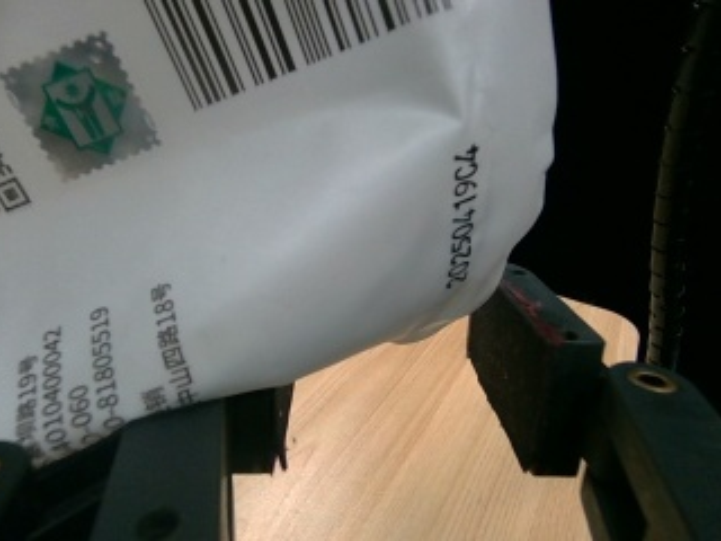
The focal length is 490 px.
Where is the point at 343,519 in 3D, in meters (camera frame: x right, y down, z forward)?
(-0.007, 0.107, 0.209)

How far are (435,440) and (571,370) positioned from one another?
7.57 inches

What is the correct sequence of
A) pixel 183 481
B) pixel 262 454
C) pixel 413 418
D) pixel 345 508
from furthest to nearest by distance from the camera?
1. pixel 413 418
2. pixel 345 508
3. pixel 262 454
4. pixel 183 481

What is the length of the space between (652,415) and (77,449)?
0.072 m

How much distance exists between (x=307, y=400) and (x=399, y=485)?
0.070 meters

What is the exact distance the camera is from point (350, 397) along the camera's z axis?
0.275 metres

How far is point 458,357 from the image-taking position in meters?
0.314

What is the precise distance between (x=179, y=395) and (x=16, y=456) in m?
0.019

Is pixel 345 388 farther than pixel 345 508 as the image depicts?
Yes

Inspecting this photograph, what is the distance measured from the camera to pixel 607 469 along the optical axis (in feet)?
0.230

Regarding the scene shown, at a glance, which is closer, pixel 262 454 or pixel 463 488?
pixel 262 454

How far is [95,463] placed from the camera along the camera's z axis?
60mm

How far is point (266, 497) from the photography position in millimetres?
215

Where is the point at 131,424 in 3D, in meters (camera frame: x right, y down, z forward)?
(-0.029, 0.019, 0.060)

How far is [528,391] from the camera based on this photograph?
3.12 inches

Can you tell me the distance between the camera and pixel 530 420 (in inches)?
3.11

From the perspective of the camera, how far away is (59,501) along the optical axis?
0.059 metres

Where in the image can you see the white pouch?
(233, 190)
